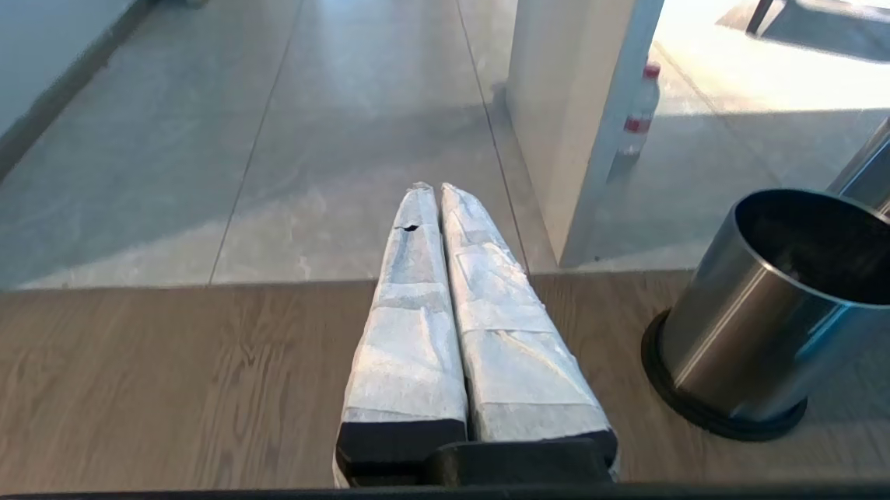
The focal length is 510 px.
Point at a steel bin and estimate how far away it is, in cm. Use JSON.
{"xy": [766, 313], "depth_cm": 57.7}
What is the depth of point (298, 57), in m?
1.634
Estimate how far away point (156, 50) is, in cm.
171.3
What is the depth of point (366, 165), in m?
1.209
